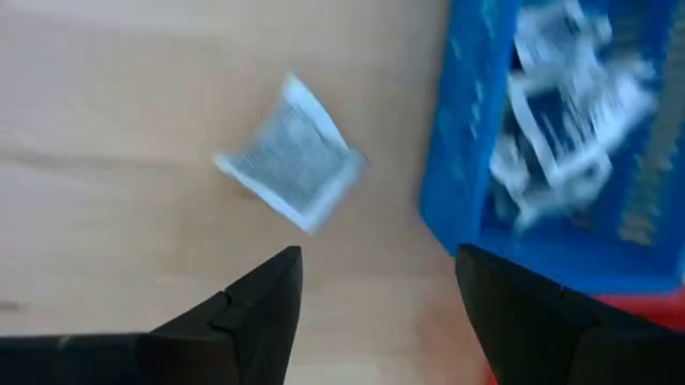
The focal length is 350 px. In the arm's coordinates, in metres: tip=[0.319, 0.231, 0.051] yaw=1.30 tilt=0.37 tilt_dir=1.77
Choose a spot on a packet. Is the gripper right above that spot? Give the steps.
Packet: at (298, 166)
Spot straight below the gripper: (330, 217)
Offset right in the image ~ -0.015 m
Offset up in the image ~ 0.025 m
Image right, in the arm's axes = (cos(yaw), sin(yaw)) = (cos(1.30), sin(1.30)) = (0.267, 0.964)
Image up, in the arm's axes = (-sin(yaw), cos(yaw)) = (-0.964, 0.267)
Move = offset right * image right + offset up * image up = -0.015 * (0.267, 0.964) + 0.025 * (-0.964, 0.267) = (-0.028, -0.008) m
Goal = tip + move = (0.319, 0.231) + (-0.028, -0.008) = (0.291, 0.223) m
Length of the move = sqrt((-0.028)**2 + (-0.008)**2) = 0.029 m
Lined up (within 0.02 m)? 0.029 >= 0.02, so no
